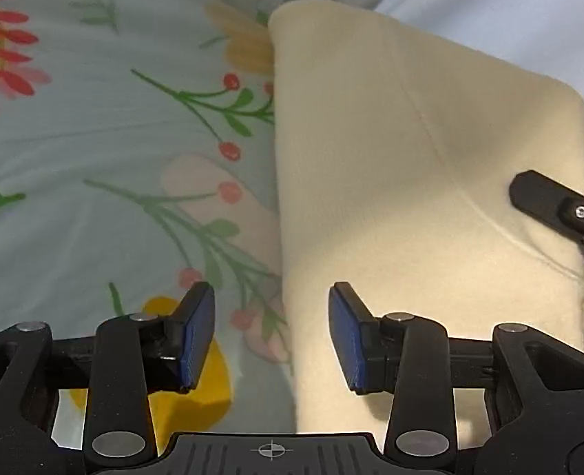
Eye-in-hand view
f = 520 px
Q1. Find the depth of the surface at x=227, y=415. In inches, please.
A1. 7.5 inches

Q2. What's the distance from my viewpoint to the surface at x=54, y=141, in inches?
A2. 8.1 inches

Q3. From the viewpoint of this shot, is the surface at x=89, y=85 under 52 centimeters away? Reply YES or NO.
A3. YES

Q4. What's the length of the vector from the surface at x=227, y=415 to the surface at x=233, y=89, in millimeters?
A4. 180 millimeters

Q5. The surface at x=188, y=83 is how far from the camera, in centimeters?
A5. 26.8 centimeters

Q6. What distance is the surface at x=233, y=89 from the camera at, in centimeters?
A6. 28.4 centimeters

